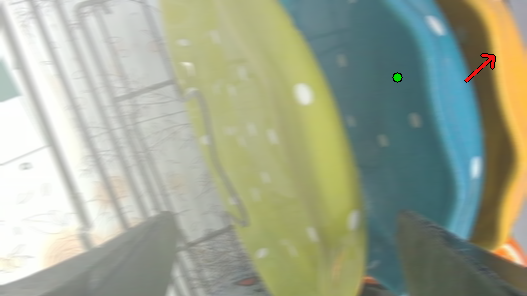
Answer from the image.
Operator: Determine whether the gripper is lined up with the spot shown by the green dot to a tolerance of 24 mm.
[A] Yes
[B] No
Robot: [B]
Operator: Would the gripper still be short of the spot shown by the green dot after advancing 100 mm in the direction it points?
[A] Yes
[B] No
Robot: [B]
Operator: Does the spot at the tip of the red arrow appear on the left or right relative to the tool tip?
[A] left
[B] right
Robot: [B]
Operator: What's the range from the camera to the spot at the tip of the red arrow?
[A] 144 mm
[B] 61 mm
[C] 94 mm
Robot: [A]
